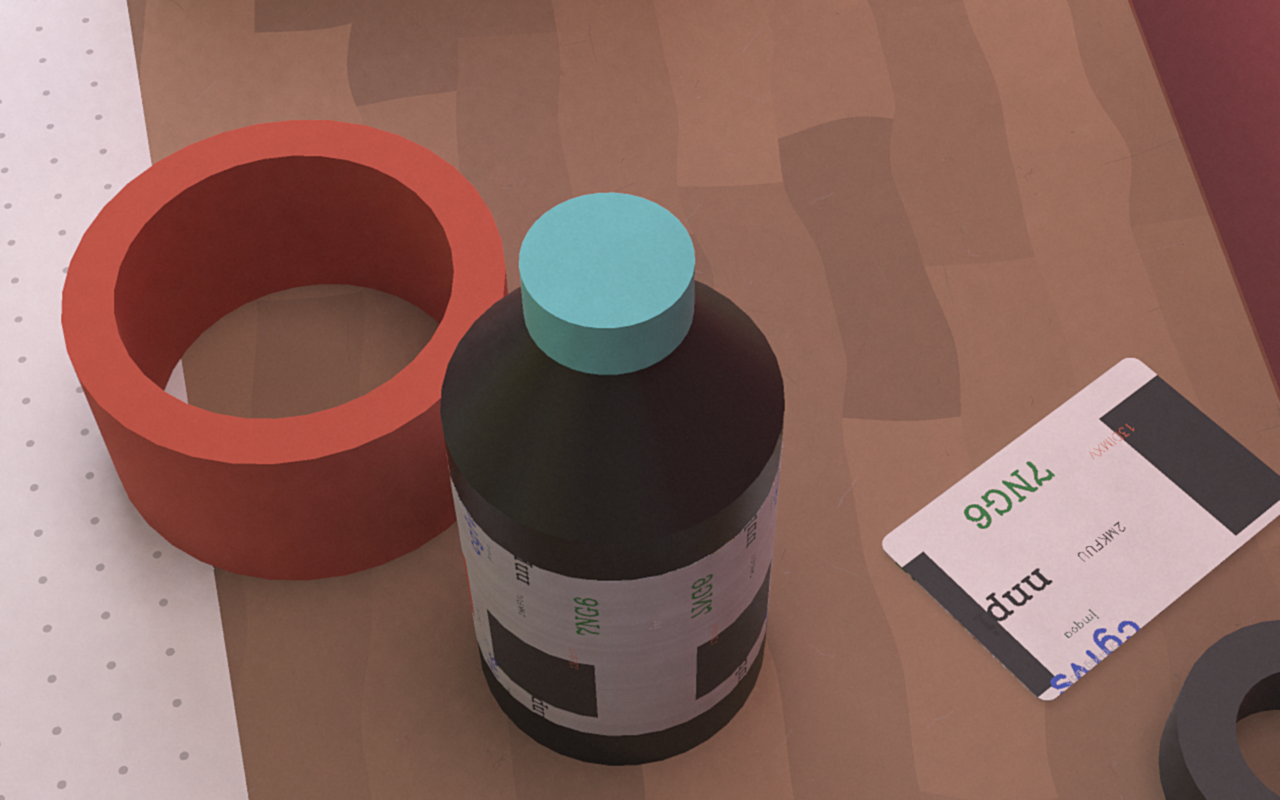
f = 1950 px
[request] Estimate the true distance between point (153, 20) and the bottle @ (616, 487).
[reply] About 28.1 cm
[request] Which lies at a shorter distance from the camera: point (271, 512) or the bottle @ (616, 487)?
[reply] The bottle @ (616, 487)
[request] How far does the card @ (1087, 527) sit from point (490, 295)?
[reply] About 14.8 cm
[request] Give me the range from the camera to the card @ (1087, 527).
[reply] About 45.4 cm
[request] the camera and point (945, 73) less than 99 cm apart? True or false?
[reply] True
